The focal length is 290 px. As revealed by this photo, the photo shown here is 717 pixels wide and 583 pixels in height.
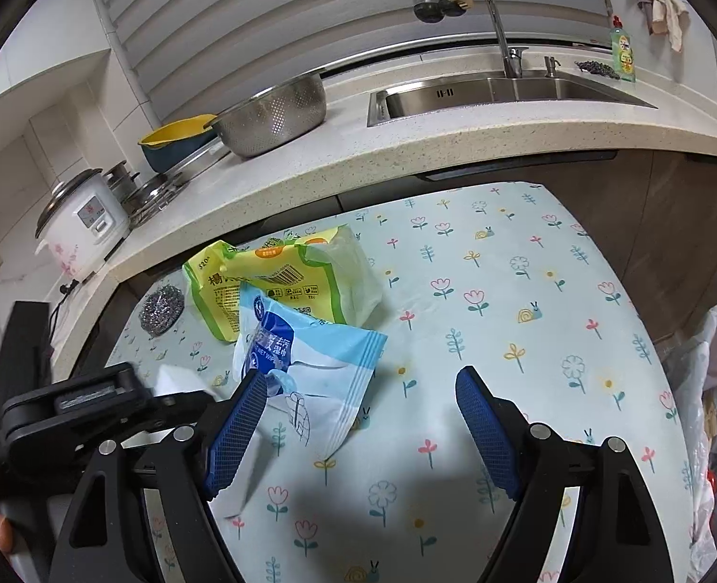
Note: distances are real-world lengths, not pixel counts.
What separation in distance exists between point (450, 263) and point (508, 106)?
279mm

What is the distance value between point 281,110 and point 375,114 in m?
0.168

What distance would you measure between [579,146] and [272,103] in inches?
19.05

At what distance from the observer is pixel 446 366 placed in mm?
177

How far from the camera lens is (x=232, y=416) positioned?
84 millimetres

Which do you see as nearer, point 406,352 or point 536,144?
point 406,352

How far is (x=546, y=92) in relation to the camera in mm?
528

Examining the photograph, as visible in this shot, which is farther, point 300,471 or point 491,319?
point 491,319

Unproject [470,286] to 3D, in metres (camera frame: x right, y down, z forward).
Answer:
(0.086, -0.004, 0.215)

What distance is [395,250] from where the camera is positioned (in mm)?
274

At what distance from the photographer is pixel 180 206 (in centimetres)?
49.3

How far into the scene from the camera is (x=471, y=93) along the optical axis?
2.009ft

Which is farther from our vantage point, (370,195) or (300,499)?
(370,195)

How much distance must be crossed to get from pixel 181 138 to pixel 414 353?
2.523 feet

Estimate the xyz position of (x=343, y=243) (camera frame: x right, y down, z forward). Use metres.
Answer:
(-0.009, -0.029, 0.180)

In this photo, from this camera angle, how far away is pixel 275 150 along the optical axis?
482 millimetres

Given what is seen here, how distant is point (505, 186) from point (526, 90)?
55.0 cm

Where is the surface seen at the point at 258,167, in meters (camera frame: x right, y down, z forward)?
(-0.163, -0.203, 0.433)

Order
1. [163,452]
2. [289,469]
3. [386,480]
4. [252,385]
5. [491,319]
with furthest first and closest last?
[491,319] > [289,469] > [386,480] > [252,385] > [163,452]

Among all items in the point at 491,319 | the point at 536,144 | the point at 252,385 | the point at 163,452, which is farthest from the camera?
the point at 536,144

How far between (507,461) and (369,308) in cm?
14.3

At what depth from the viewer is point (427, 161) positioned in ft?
1.007

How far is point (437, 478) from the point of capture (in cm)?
13.1
